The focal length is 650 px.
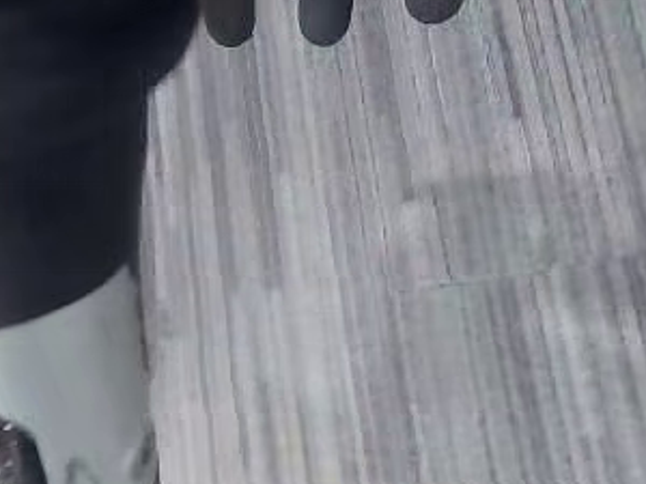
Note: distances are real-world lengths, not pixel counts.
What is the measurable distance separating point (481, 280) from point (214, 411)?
383 millimetres

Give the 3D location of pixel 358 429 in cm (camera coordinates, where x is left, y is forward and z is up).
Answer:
(-3.3, 72.3, -19.7)

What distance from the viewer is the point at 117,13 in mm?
50

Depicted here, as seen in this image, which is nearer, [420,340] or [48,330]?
[48,330]

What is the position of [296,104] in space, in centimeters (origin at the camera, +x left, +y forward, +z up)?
(3.5, 80.0, 17.2)

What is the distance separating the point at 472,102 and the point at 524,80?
0.051 metres

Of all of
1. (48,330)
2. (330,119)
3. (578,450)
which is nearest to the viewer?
(48,330)

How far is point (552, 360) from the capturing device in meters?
0.622

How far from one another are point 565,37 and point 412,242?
0.788ft

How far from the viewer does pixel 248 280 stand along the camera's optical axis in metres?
0.820

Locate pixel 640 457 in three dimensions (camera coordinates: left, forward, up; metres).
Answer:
(-0.248, 0.581, -0.170)

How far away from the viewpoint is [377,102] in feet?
2.417

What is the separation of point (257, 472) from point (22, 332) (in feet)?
2.548

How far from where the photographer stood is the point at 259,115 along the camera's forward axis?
2.726ft

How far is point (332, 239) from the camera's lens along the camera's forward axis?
0.758 meters

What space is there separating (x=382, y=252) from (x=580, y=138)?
0.220m

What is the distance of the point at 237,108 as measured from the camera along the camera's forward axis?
2.795ft

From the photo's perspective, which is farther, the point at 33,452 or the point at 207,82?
the point at 207,82

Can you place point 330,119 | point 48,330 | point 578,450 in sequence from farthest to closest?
1. point 330,119
2. point 578,450
3. point 48,330

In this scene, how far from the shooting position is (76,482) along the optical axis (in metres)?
0.074

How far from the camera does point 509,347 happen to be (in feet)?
2.109

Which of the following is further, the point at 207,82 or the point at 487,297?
the point at 207,82

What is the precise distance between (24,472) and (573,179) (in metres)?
0.612
